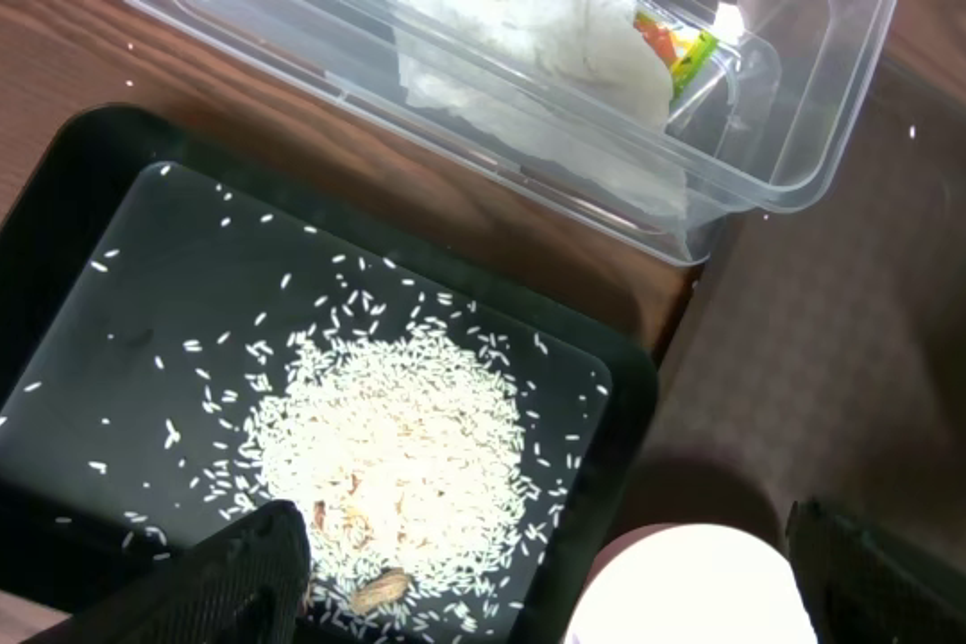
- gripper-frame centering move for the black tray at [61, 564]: left: 0.203 metres / down: 0.126 metres
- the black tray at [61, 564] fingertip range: 0.260 metres
